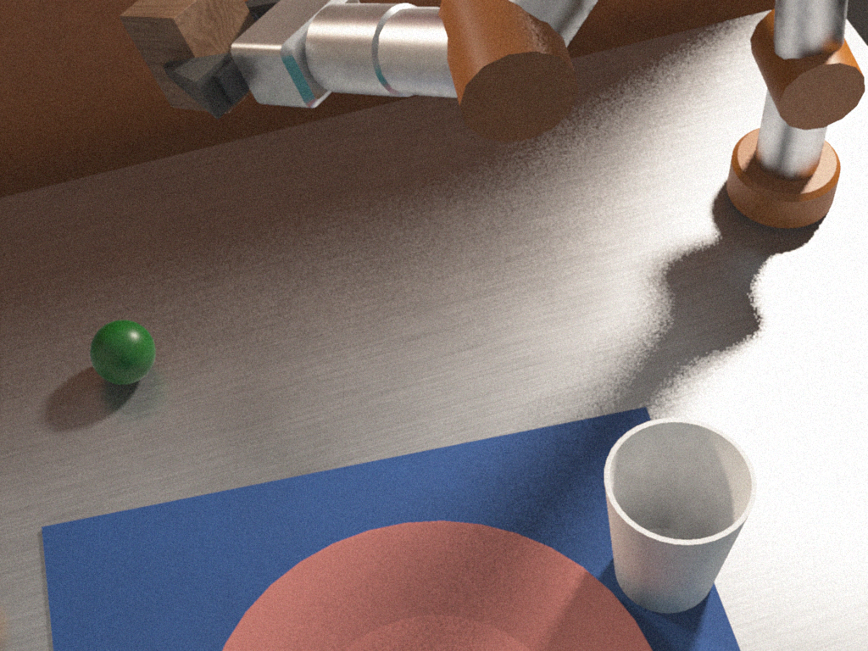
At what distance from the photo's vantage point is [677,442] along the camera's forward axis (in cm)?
96.6

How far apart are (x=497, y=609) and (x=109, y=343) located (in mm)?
308

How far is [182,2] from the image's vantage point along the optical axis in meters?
0.968

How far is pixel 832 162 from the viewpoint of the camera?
1176 mm

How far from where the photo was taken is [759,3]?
1.384m

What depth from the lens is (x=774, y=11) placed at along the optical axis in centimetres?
110.8

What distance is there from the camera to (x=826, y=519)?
3.377 feet

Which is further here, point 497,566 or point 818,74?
point 818,74

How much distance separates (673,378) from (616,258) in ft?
0.365

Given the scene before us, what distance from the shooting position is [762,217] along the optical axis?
117.6cm

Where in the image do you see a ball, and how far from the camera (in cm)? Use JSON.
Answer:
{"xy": [122, 352], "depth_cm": 107.3}

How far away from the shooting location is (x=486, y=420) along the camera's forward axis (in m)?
1.081

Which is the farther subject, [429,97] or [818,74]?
[429,97]

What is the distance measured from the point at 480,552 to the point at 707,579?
136mm

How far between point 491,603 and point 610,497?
0.113 meters

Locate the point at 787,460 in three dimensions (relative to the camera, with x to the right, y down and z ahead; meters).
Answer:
(0.226, 0.086, 1.057)

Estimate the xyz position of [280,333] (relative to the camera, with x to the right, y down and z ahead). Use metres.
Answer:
(-0.105, 0.005, 1.129)

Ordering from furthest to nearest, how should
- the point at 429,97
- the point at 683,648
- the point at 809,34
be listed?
1. the point at 429,97
2. the point at 809,34
3. the point at 683,648
